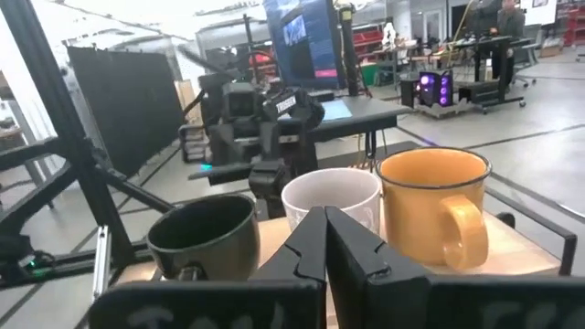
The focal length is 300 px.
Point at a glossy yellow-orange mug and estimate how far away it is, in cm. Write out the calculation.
Position in the image: (433, 176)
Opposite edges: (430, 264), (434, 147)
Apparent size = sqrt((434 - 430)^2 + (264 - 147)^2) = 117 px
Real size: about 13.5 cm
Distance from the camera = focal length * real size / apparent size = 300 * 13.5 / 117 = 34.6 cm
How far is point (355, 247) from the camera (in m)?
0.07
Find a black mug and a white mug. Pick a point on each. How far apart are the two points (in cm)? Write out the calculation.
Black mug: pixel (199, 233), depth: about 34.3 cm
White mug: pixel (342, 187), depth: about 34.5 cm
Gap across the image: about 17.3 cm
Depth gap = 34.5 - 34.3 = 0.2 cm
Straight-line distance = sqrt(gap across the image^2 + depth gap^2) = sqrt(17.3^2 + 0.2^2) = 17.3 cm
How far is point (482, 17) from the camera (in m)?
3.94
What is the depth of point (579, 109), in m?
3.59
